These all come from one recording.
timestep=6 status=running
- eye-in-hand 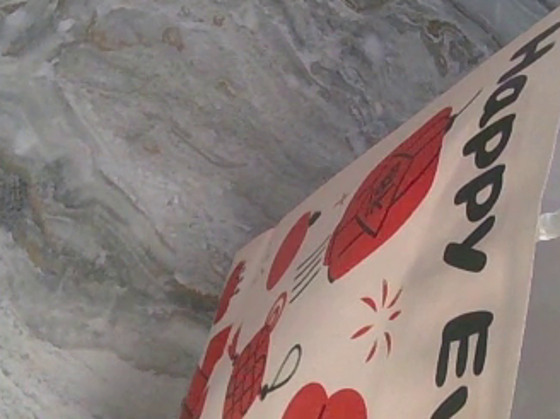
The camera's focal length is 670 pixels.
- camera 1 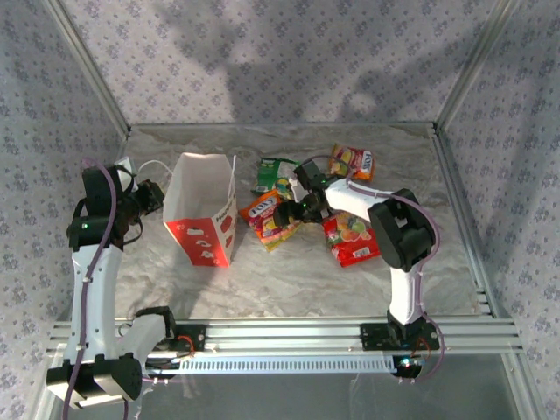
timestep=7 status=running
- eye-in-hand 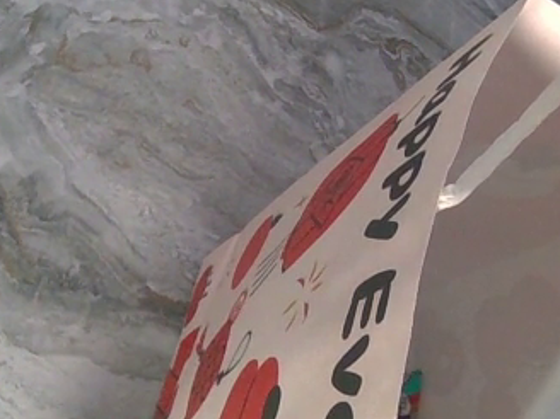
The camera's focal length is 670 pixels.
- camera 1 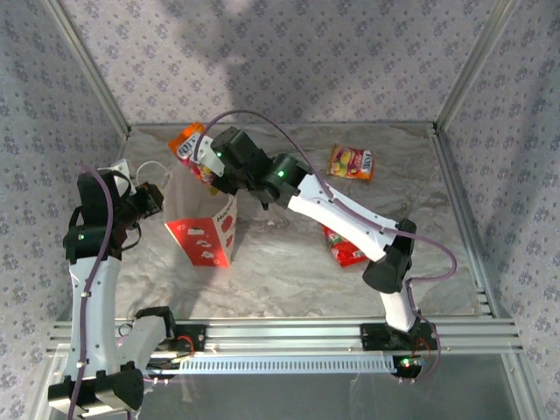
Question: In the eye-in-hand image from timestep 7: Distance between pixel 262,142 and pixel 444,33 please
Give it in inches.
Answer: Estimated: 8.4 inches.

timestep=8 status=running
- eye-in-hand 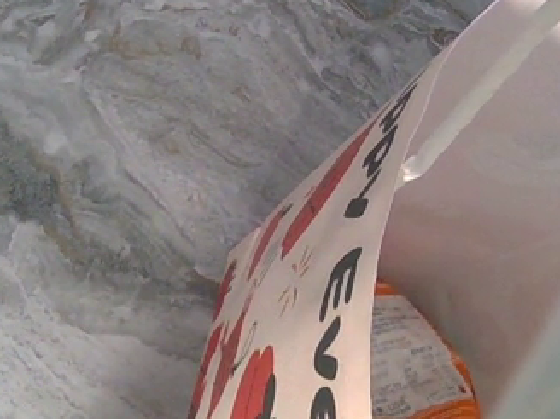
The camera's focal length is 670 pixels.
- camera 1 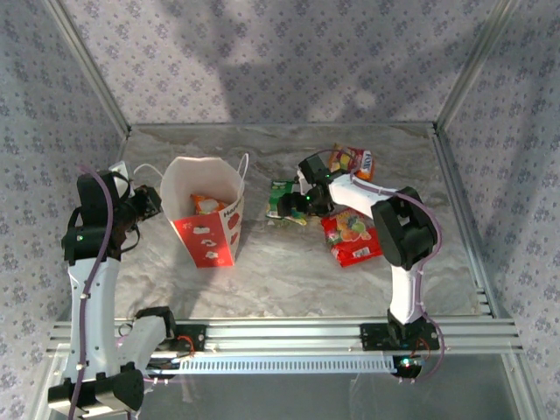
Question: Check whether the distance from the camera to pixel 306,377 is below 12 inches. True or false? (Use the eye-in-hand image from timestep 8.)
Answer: true

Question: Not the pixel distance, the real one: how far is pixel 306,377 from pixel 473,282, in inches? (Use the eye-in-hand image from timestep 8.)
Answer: Roughly 8.7 inches.

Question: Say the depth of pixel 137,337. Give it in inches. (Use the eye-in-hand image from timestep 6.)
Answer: Depth: 13.5 inches.

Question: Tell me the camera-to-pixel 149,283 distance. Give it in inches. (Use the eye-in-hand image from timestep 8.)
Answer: It's about 14.5 inches away.

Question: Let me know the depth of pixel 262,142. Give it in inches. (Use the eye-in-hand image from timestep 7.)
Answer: Somewhere near 17.3 inches.

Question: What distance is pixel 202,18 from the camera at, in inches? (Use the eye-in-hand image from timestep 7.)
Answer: Estimated at 18.0 inches.

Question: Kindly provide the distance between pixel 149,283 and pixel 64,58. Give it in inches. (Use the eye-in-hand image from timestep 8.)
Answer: Straight line: 5.6 inches.

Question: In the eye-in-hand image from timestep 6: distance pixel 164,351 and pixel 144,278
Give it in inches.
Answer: 1.6 inches

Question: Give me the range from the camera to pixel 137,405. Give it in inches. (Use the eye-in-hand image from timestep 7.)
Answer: Close to 13.8 inches.

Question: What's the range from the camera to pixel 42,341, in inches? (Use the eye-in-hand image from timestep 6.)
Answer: The camera is 12.8 inches from pixel 42,341.

